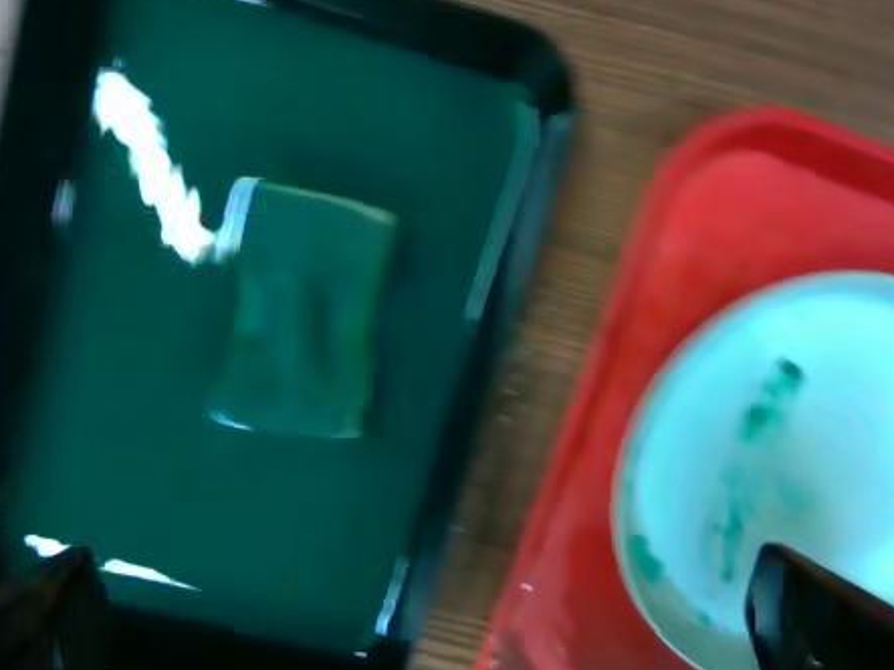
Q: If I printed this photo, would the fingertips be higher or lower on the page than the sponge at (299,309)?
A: lower
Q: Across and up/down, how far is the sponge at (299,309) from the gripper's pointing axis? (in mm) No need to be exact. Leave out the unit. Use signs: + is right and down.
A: -48, 22
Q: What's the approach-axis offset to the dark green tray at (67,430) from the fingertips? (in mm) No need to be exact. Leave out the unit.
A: 156
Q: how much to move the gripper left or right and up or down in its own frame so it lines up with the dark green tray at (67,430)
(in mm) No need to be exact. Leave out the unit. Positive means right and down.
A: -149, 76
